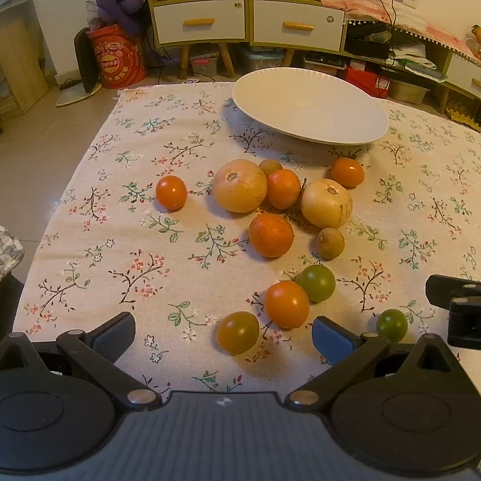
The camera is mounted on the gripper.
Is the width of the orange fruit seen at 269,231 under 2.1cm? No
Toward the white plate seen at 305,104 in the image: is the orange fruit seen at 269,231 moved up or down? up
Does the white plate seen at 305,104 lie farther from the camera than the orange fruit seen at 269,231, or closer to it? farther
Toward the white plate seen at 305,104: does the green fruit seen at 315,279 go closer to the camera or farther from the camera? farther
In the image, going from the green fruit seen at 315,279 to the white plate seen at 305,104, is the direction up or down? up
